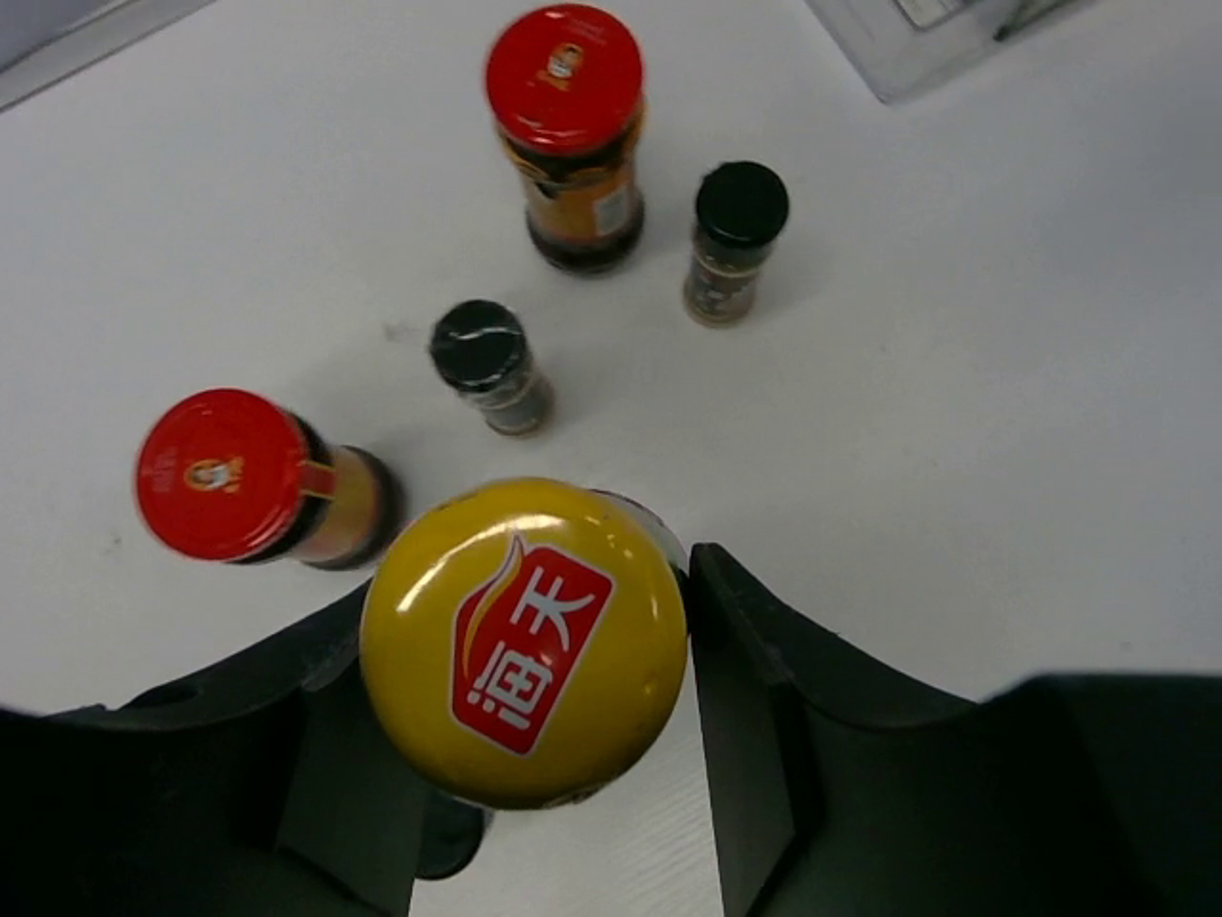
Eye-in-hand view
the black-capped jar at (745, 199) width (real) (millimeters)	36
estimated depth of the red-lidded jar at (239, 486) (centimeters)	27.7
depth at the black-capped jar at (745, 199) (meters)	0.318
